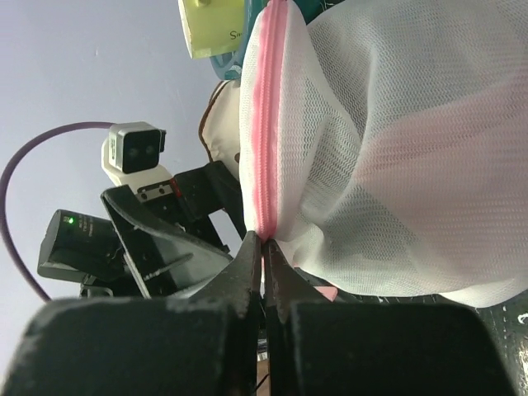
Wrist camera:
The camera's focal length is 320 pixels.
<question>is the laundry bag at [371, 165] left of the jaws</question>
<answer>no</answer>
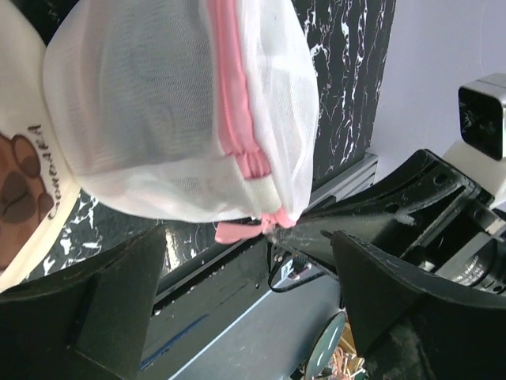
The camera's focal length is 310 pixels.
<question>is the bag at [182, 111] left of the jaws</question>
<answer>yes</answer>
